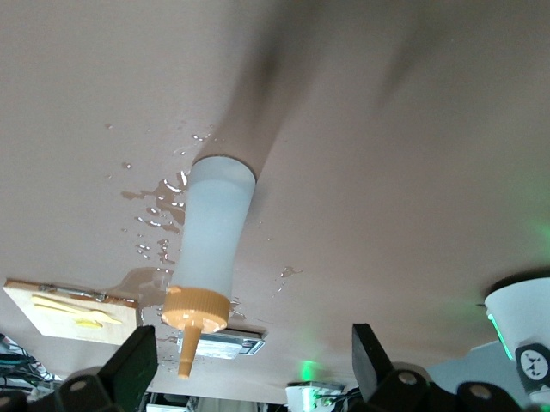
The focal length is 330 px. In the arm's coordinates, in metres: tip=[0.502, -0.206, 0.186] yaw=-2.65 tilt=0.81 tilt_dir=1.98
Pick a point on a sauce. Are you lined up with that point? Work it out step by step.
Sauce: at (218, 231)
Going straight down, the gripper lands at: (280, 96)
Error right in the image: about -0.050 m
Error up in the image: about -0.083 m
Image right, in the arm's axes = (cos(yaw), sin(yaw)) = (cos(-2.65), sin(-2.65)) = (-0.882, -0.472)
Image up, in the arm's axes = (-sin(yaw), cos(yaw)) = (0.472, -0.882)
Move = error right * image right + error up * image up = -0.050 * (-0.882, -0.472) + (-0.083) * (0.472, -0.882) = (0.005, 0.097) m
New position = tip + move = (0.502, -0.206) + (0.005, 0.097) = (0.507, -0.109) m
Length of the move = sqrt(0.005^2 + 0.097^2) = 0.097 m
Lined up (within 0.02 m)? 0.097 >= 0.02, so no
